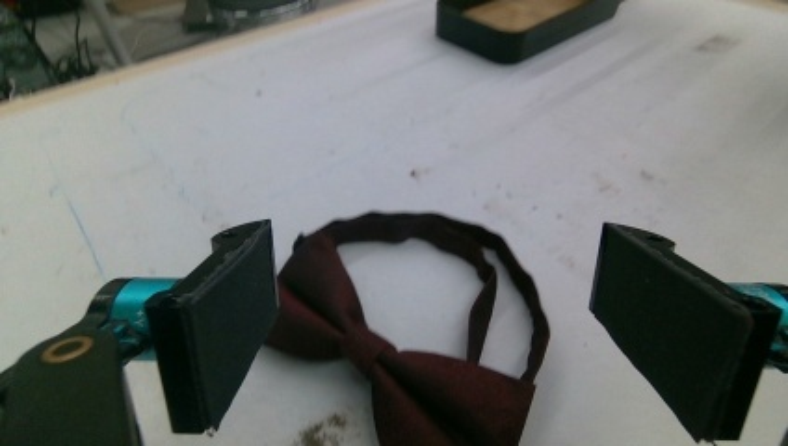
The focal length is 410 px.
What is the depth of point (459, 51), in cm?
36.8
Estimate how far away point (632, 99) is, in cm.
31.4
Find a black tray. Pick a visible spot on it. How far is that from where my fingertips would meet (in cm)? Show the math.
Where the fingertips would meet: at (428, 249), depth: about 11.4 cm
Black tray: at (508, 41), depth: about 33.5 cm
Forward = object depth - fingertip depth = 33.5 - 11.4 = 22.1 cm
Right of the fingertips: about 8.6 cm
Down from the fingertips: about -15.9 cm
Distance = sqrt(forward^2 + right^2 + down^2) = sqrt(22.1^2 + 8.6^2 + (-15.9)^2) = 28.6 cm
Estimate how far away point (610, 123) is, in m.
0.291
